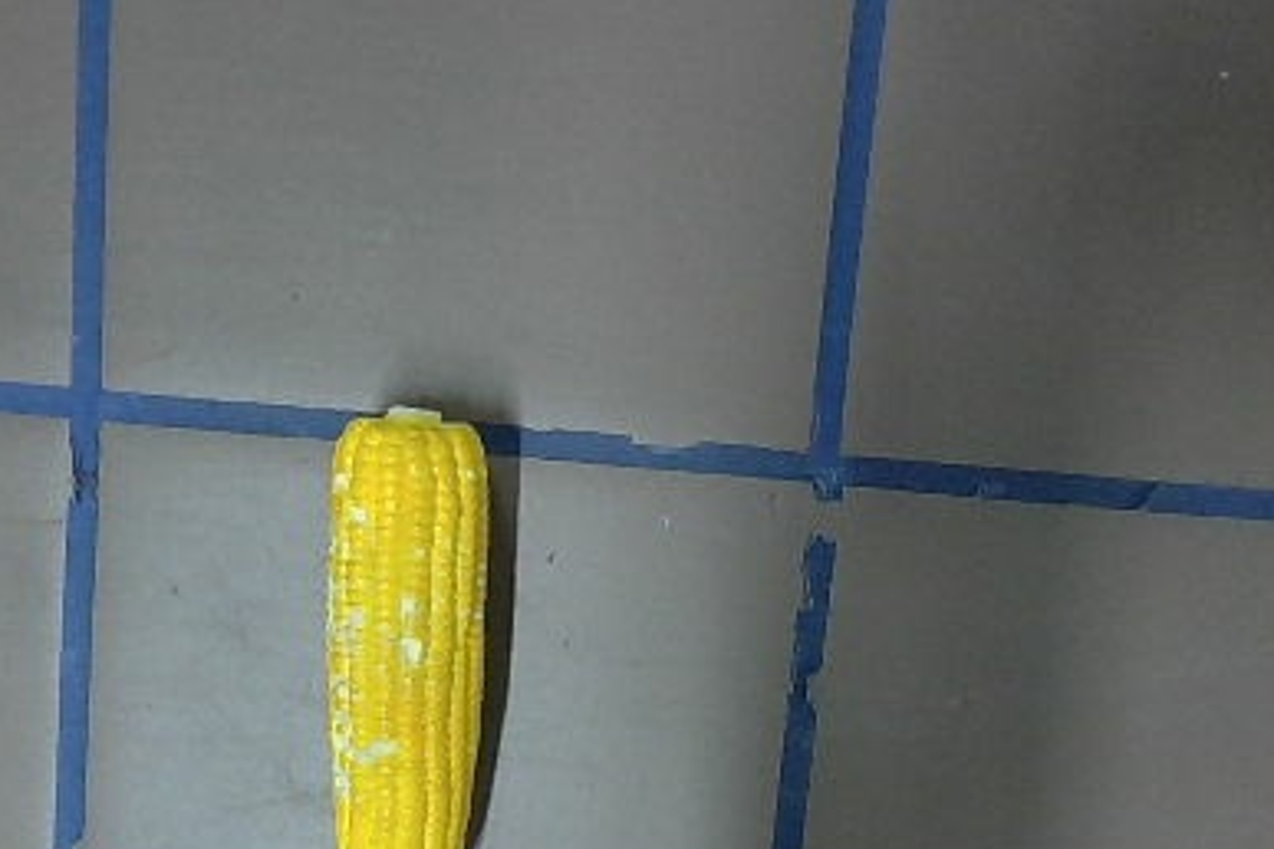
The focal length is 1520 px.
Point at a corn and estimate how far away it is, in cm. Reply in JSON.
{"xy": [413, 475], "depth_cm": 46.2}
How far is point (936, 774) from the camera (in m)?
0.500
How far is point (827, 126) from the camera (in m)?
0.469
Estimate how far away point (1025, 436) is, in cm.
48.2
